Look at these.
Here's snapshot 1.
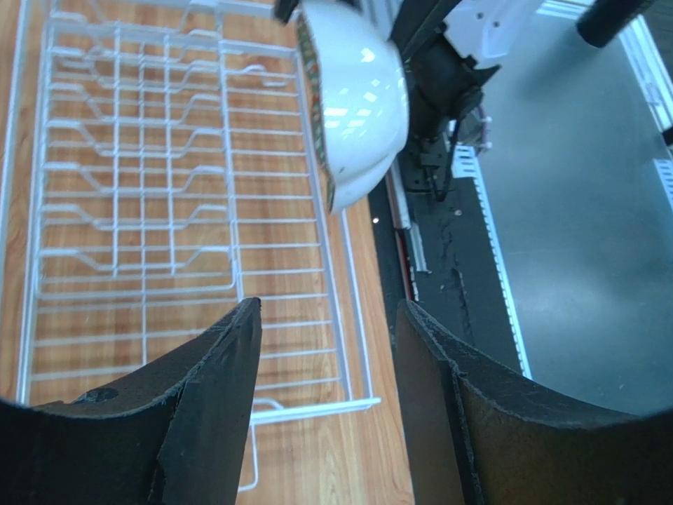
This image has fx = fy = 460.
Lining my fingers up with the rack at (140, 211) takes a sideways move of 196 millimeters to the left.
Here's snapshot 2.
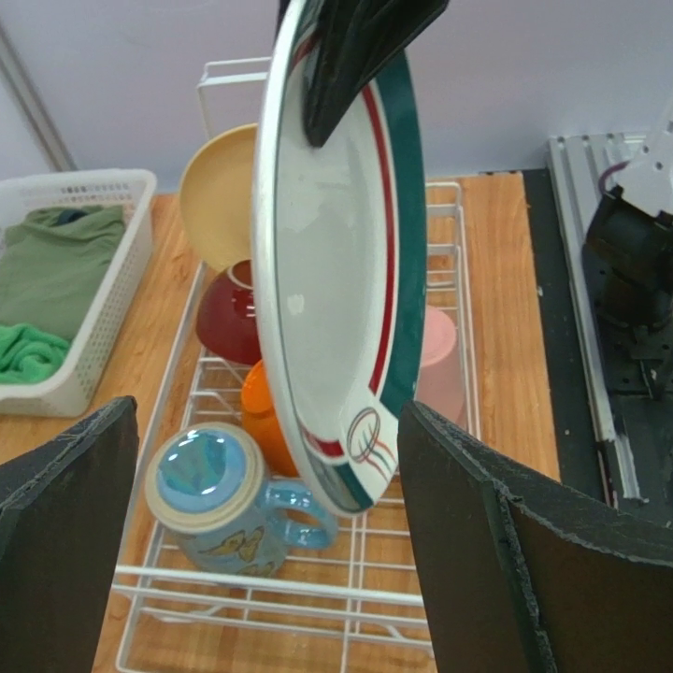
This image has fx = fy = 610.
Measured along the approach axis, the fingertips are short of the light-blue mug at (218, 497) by 95 millimeters.
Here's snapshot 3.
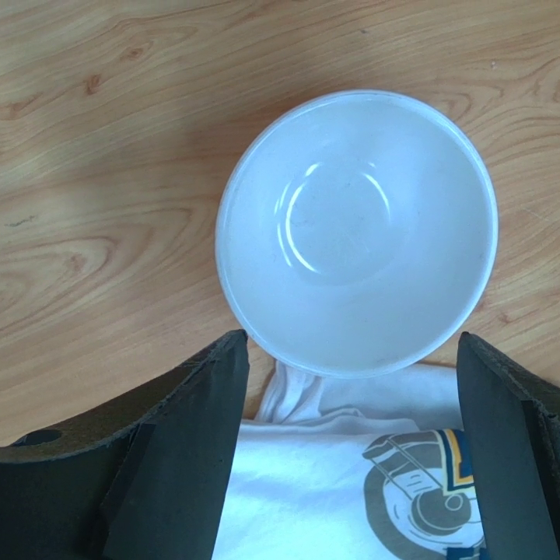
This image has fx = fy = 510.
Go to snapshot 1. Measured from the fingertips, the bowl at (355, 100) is 88 millimeters away.
